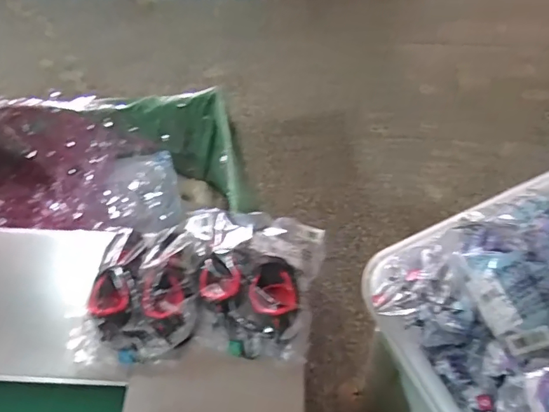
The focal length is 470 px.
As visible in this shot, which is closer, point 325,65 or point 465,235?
point 465,235

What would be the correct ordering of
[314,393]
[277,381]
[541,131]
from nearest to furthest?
[277,381] → [314,393] → [541,131]

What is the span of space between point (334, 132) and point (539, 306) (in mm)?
1360

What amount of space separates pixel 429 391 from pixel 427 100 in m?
1.541

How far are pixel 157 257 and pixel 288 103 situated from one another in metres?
1.577

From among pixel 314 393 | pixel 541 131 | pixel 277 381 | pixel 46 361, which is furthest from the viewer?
pixel 541 131

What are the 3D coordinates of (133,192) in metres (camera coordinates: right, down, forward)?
(-0.356, -0.035, 1.193)

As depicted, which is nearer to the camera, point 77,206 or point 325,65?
point 77,206

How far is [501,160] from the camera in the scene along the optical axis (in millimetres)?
1786

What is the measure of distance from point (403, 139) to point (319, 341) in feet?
2.766

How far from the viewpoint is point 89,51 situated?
239.5 centimetres

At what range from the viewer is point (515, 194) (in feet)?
2.894

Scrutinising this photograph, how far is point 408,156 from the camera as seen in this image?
1.745 meters

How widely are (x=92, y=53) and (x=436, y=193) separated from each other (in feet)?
5.888

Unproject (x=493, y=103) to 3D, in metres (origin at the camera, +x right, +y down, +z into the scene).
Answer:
(0.938, -0.440, 2.020)

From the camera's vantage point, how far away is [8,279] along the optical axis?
3.007ft

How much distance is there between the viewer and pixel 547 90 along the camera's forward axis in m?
1.967

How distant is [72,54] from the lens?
2388 mm

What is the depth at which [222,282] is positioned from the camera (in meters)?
0.670

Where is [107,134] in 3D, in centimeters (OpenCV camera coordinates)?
(-40.3, -17.3, 113.8)

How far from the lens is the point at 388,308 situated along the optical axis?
2.478 feet

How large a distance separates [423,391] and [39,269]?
0.735 m

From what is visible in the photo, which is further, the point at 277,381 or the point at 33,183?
the point at 33,183
